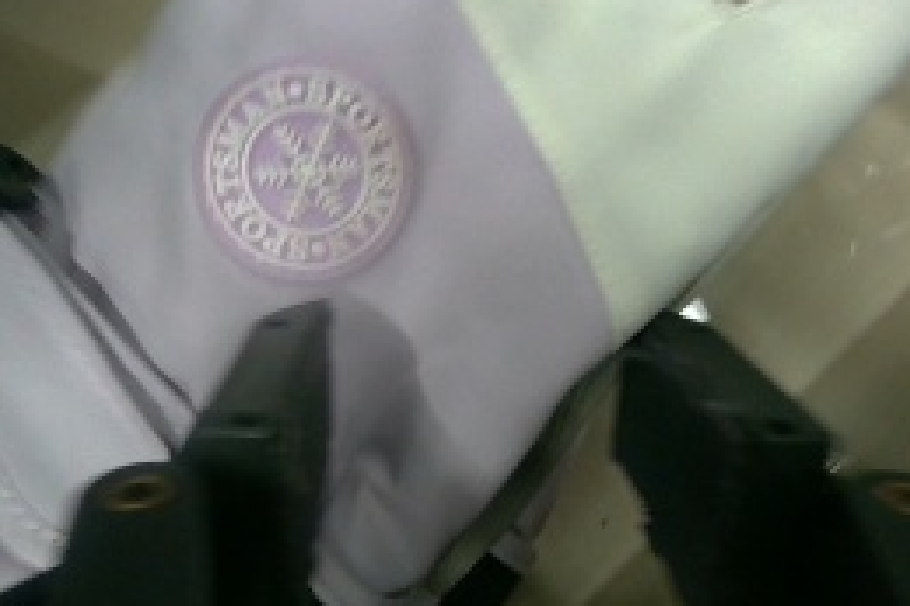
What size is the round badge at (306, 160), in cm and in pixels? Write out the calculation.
Physical span ~ 2.9 cm
Edge pixels: (306, 68), (306, 274)
Span in the image = 274 - 68 = 206 px
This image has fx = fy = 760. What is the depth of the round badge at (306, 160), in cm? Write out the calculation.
Depth = focal length * physical span / span in the image = 760 * 2.9 / 206 = 10.7 cm
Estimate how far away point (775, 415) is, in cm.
7.3
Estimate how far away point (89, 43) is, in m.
0.192
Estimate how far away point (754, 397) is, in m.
0.076
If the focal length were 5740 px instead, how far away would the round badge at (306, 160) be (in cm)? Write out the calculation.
Depth = focal length * physical span / span in the image = 5740 * 2.9 / 206 = 80.8 cm
